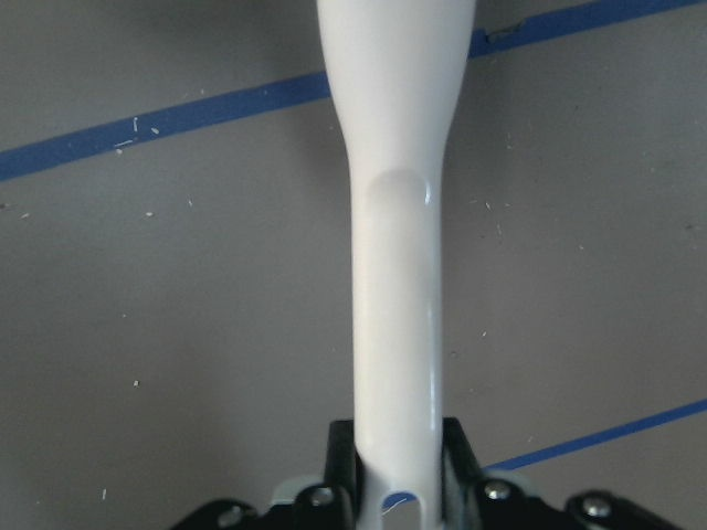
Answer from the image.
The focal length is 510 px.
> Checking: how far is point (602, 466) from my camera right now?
Roughly 32.6 cm.
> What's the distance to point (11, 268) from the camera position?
Roughly 20.7 cm.
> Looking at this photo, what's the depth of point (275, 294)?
Roughly 23.3 cm.
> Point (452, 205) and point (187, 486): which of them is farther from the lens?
Point (187, 486).
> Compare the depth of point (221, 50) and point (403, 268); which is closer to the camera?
Point (403, 268).
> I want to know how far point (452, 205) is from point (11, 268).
Roughly 18.6 cm.
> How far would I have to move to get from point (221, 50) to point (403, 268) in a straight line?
Roughly 11.5 cm.
